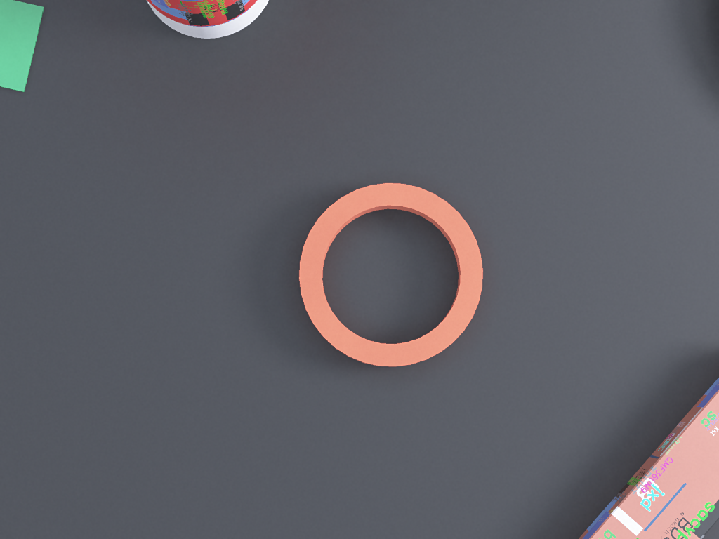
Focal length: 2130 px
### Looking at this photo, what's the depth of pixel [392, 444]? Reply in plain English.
Looking through the camera, pixel [392, 444] is about 118.5 cm away.

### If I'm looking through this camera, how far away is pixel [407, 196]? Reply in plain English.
The depth of pixel [407, 196] is 116.8 cm.

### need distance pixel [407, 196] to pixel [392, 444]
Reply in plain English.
The distance of pixel [407, 196] from pixel [392, 444] is about 13.9 cm.

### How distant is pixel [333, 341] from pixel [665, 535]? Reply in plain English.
The straight-line distance between pixel [665, 535] and pixel [333, 341] is 20.7 cm.

